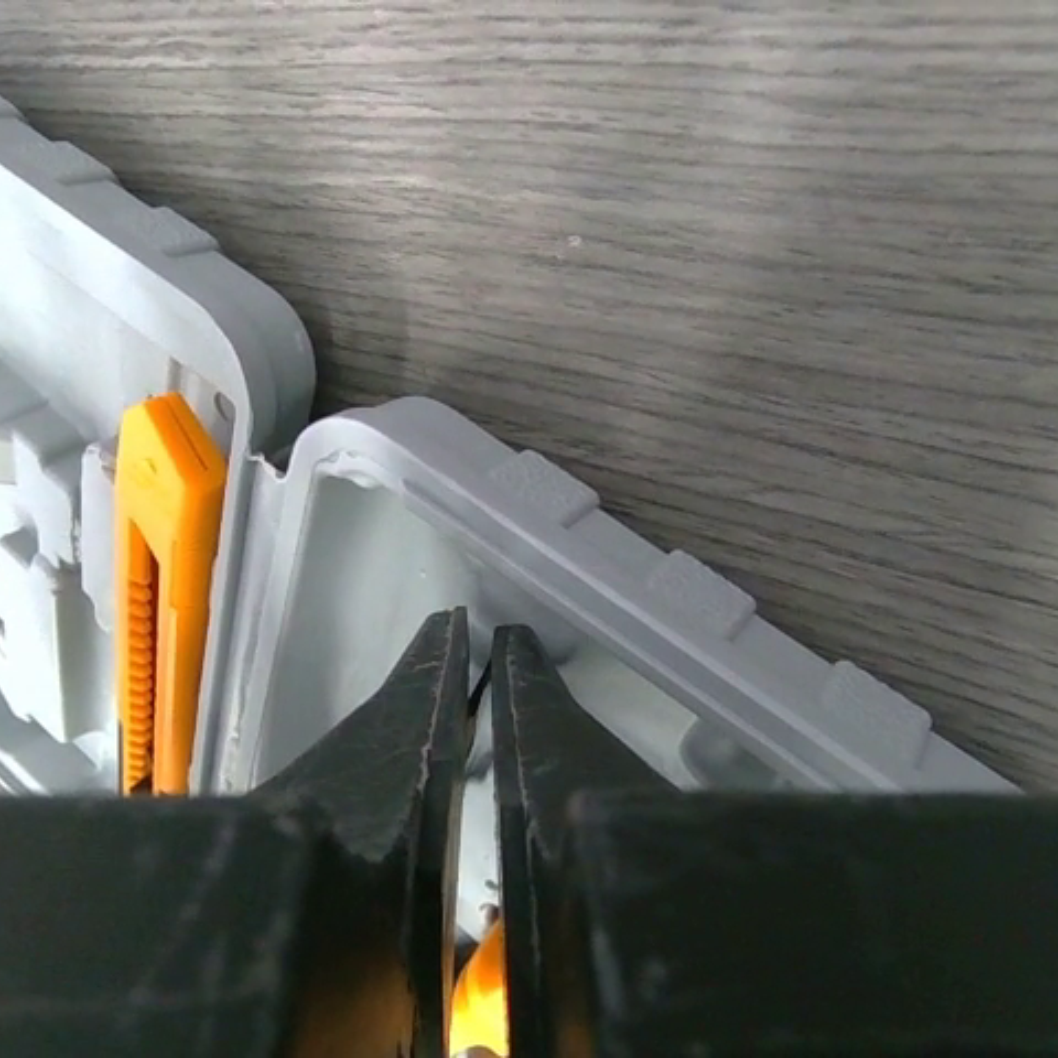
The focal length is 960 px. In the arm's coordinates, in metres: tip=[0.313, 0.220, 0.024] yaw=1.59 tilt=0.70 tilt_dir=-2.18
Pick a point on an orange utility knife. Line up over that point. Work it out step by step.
Orange utility knife: pixel (173, 468)
Spot straight below the gripper: (527, 600)
Offset right in the picture: about -0.051 m
Offset up in the picture: about 0.021 m
Picture right, in the arm's axes = (cos(yaw), sin(yaw)) = (cos(1.59), sin(1.59)) = (-0.019, 1.000)
Picture up, in the arm's axes = (-sin(yaw), cos(yaw)) = (-1.000, -0.019)
Move = offset right * picture right + offset up * picture up = -0.051 * (-0.019, 1.000) + 0.021 * (-1.000, -0.019) = (-0.020, -0.051) m
New position = tip + move = (0.313, 0.220) + (-0.020, -0.051) = (0.293, 0.169) m
Length of the move = sqrt((-0.020)^2 + (-0.051)^2) = 0.055 m
Lined up before the move (within 0.02 m)? 0.055 >= 0.02, so no
